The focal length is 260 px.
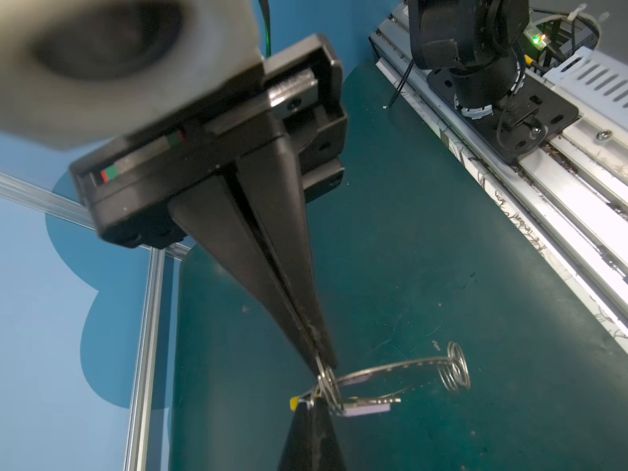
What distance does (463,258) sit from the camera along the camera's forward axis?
302 mm

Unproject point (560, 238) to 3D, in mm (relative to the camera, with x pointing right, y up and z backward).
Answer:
(235, -3, -258)

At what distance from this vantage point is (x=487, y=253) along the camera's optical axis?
28.9 cm

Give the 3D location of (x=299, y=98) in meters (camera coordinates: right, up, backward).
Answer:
(-0.005, 0.045, -0.098)

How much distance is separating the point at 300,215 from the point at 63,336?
26.51 inches

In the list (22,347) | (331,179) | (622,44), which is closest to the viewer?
(331,179)

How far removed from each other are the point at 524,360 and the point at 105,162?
32.7 cm

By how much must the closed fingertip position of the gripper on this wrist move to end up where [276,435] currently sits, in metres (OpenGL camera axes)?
(-0.052, -0.215, -0.275)

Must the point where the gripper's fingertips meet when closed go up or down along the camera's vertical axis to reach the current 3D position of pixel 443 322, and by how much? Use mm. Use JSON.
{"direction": "down", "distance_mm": 32}

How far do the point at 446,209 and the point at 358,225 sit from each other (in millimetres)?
124

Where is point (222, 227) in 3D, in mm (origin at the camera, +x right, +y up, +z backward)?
(-31, 2, -88)

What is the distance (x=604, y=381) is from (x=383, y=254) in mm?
226

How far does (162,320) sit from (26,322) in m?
0.243

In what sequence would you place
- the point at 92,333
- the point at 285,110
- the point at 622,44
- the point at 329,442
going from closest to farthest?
the point at 329,442
the point at 285,110
the point at 622,44
the point at 92,333

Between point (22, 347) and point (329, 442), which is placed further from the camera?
point (22, 347)

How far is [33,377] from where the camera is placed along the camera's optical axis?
17.31 inches

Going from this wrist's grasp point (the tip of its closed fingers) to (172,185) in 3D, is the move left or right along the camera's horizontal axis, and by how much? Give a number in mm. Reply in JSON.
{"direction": "left", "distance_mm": 44}

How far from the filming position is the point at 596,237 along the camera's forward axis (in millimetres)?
241

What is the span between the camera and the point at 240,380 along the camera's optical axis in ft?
1.480

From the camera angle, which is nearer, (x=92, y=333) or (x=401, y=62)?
(x=401, y=62)

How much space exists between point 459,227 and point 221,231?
1.007 ft

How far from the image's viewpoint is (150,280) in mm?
644

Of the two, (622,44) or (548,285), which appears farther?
(622,44)

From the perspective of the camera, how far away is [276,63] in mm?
94

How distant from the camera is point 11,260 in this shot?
0.506m

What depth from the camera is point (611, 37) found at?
0.299 metres

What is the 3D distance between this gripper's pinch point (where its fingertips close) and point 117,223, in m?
0.089
